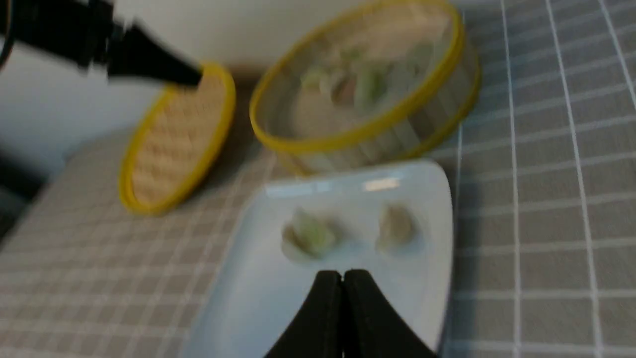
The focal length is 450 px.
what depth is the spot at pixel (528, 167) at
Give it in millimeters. 400 mm
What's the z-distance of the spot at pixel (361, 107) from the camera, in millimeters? 523 mm
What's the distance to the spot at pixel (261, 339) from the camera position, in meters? 0.416 m
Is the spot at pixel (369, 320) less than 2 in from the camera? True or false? False
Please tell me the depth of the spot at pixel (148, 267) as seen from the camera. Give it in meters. 0.599 m
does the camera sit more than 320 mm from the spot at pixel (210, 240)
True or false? True
